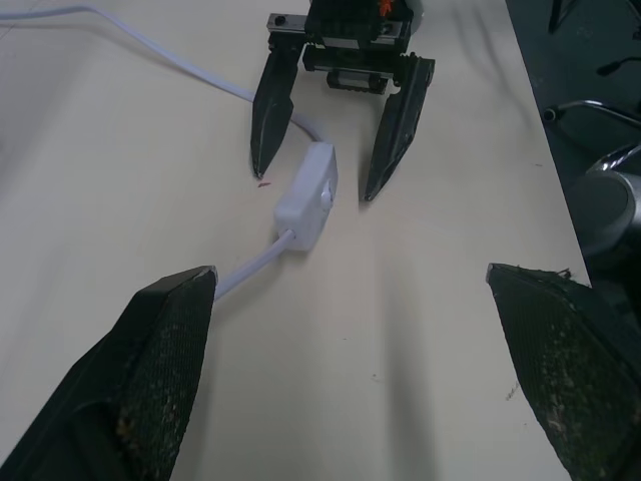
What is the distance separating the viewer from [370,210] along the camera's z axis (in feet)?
0.701

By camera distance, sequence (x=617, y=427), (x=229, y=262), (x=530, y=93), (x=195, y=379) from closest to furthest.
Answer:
(x=617, y=427), (x=195, y=379), (x=229, y=262), (x=530, y=93)

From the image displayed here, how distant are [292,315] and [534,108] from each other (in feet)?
0.708

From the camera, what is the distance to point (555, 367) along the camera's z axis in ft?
0.244

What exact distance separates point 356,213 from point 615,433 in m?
0.161

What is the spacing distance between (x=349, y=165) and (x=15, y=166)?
0.205m

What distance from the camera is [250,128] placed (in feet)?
0.813

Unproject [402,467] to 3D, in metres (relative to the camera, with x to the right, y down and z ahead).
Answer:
(0.031, 0.086, 0.150)

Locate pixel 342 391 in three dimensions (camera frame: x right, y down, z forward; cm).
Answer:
(0.9, 6.2, 16.5)

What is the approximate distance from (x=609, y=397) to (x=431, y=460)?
0.353 feet

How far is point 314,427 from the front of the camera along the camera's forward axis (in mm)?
157

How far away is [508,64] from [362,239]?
0.195 metres

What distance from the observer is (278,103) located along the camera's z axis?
231mm

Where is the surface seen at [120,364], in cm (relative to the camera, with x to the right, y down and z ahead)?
(-3.1, 1.9, 6.0)

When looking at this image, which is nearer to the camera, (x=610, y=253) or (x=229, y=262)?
(x=229, y=262)

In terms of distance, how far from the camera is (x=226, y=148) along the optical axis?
23.9 cm

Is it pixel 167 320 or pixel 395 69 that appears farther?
pixel 395 69

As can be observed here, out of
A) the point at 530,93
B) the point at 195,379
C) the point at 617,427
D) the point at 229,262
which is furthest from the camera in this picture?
the point at 530,93

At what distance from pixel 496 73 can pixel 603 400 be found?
279 millimetres

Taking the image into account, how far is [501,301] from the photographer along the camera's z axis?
3.79 inches

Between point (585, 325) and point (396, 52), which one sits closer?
point (585, 325)

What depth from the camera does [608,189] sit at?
1.225ft

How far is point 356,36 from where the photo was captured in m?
0.199
